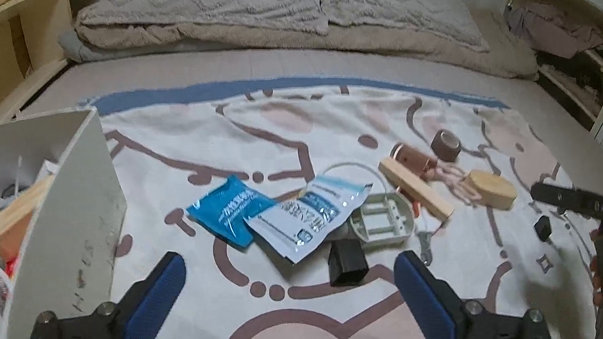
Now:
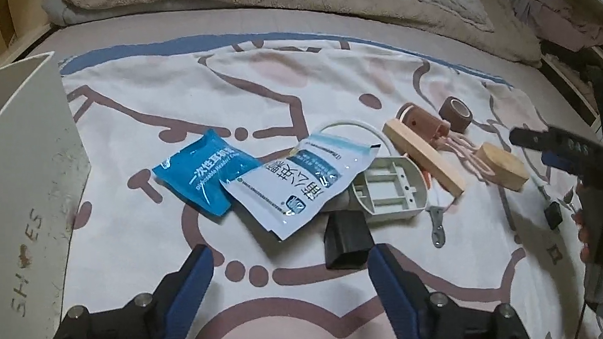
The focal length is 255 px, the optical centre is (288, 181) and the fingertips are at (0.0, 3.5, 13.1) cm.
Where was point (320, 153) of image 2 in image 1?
[323, 193]
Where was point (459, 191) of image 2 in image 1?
[445, 217]
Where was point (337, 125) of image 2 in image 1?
[338, 166]
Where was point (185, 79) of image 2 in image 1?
[206, 127]
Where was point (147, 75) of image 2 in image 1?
[171, 123]
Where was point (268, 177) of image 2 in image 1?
[282, 214]
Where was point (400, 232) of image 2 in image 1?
[392, 254]
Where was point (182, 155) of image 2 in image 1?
[210, 197]
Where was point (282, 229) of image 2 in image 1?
[295, 255]
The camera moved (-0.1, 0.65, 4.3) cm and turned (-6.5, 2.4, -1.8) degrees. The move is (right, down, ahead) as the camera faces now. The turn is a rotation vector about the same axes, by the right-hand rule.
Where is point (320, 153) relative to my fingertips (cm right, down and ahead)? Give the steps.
Match in image 1: (323, 193)
Lens distortion: too large to triangulate
Depth ≈ 17.7 cm
Right of the camera = (x − centre x) × depth ÷ focal length = (320 − 288) × 17.7 ÷ 255 = 2.2 cm
Down from the camera = (y − centre y) × depth ÷ focal length = (153 − 181) × 17.7 ÷ 255 = -1.9 cm
Offset = (right, down, depth) − fingertips = (2.2, -1.9, 17.7) − (0.0, 3.5, 13.1) = (2.2, -5.4, 4.6) cm
Between the fingers? no
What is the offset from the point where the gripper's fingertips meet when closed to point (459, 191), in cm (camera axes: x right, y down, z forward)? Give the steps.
Match in image 1: (445, 217)
Lens distortion: too large to triangulate
Depth ≈ 18.4 cm
Right of the camera ≈ 14.7 cm
Down from the camera ≈ 0.9 cm
Offset = (right, down, depth) − fingertips = (14.7, 0.9, 18.4) − (0.0, 3.5, 13.1) = (14.7, -2.6, 5.3) cm
Between the fingers? no
